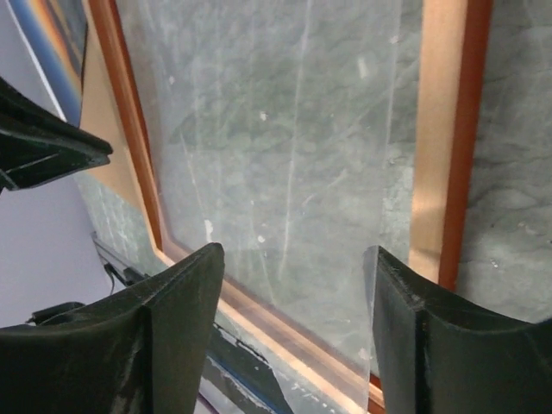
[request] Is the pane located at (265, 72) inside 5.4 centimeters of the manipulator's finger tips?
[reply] No
